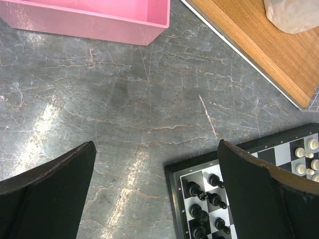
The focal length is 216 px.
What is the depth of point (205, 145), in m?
0.308
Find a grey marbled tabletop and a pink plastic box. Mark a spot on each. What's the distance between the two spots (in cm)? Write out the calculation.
Grey marbled tabletop: at (44, 99), depth ~ 23.7 cm
Pink plastic box: at (93, 20), depth ~ 18.9 cm
Gap in the image plane ~ 9.6 cm
Depth gap = 23.7 - 18.9 = 4.8 cm
Total distance = sqrt(gap in the image plane**2 + depth gap**2) = sqrt(9.6**2 + 4.8**2) = 10.7 cm
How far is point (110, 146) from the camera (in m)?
0.264
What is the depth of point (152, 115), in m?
0.279
